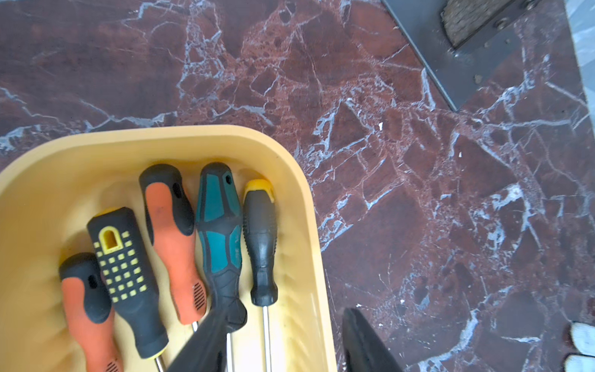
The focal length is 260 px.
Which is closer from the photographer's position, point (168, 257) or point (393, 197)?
point (168, 257)

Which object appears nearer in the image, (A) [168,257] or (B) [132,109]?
(A) [168,257]

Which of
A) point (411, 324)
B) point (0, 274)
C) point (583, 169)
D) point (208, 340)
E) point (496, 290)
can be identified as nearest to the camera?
point (208, 340)

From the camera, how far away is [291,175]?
0.158 m

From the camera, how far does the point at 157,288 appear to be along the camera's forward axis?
16.5cm

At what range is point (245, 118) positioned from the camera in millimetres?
214

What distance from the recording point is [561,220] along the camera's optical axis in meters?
0.337

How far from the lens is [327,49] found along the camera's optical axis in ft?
0.806

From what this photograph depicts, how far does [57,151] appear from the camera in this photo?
4.56 inches

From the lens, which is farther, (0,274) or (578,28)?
(578,28)

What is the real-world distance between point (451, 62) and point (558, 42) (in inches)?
8.24

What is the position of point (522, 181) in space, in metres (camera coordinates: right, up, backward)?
(0.268, 0.006, -0.320)

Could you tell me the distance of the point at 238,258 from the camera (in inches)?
6.95

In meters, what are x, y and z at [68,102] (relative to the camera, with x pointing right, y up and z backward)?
(-0.165, 0.057, -0.172)

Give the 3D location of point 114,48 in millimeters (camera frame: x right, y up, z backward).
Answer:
(-140, 99, -184)

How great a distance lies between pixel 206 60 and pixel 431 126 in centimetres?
23.4

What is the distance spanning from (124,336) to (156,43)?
20.5 centimetres

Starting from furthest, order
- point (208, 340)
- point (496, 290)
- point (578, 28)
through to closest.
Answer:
1. point (578, 28)
2. point (496, 290)
3. point (208, 340)

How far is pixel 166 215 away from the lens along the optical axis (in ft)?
0.519

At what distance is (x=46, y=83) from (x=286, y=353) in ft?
0.852

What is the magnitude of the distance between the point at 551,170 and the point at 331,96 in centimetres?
30.7

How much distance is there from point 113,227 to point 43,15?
0.518 ft

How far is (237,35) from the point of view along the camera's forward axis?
217 mm
